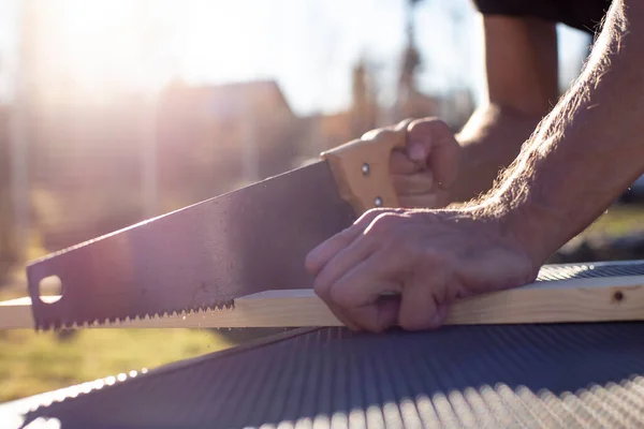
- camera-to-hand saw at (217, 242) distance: 103.2 centimeters
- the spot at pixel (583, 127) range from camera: 91.1 centimeters
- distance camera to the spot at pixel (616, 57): 90.9 centimeters
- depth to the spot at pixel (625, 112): 90.7 centimeters
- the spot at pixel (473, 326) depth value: 93.6 centimeters
